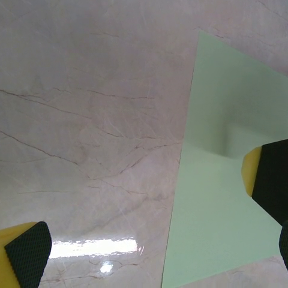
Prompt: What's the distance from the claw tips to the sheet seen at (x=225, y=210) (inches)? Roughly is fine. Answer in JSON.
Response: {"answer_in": 5}

